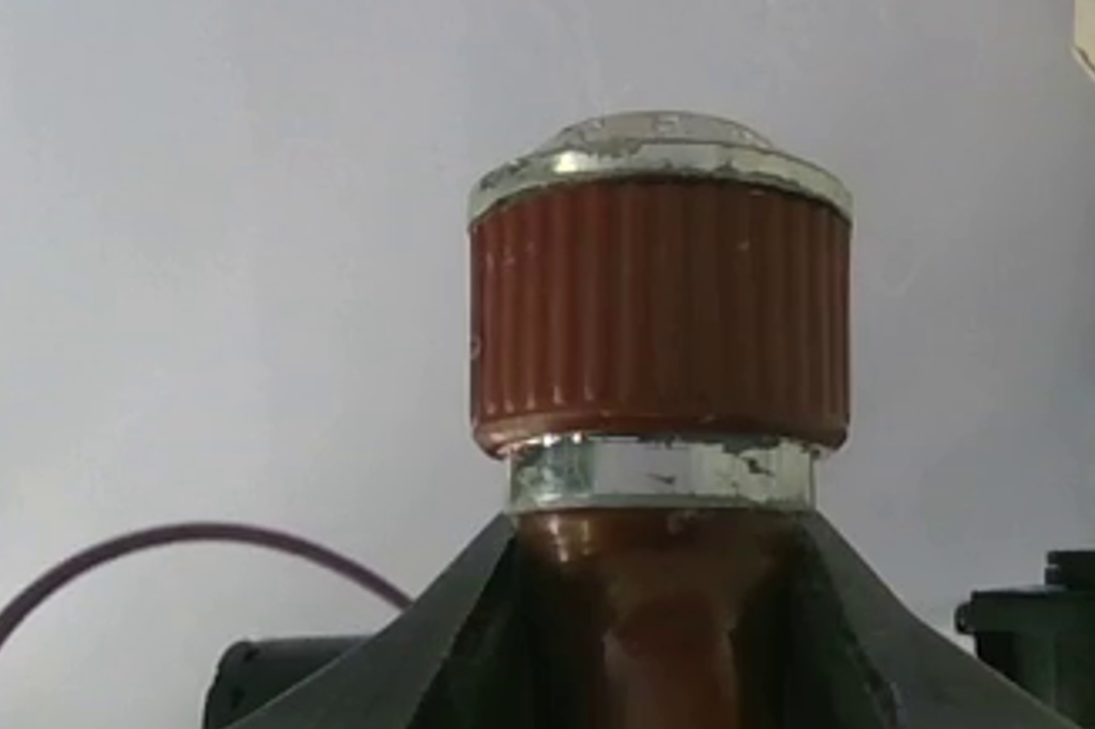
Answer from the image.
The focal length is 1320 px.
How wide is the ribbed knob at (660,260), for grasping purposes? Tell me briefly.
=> The real-world width of the ribbed knob at (660,260) is close to 3.4 centimeters.
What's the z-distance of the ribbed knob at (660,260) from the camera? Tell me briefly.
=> The ribbed knob at (660,260) appears at a camera distance of 11.3 centimeters.
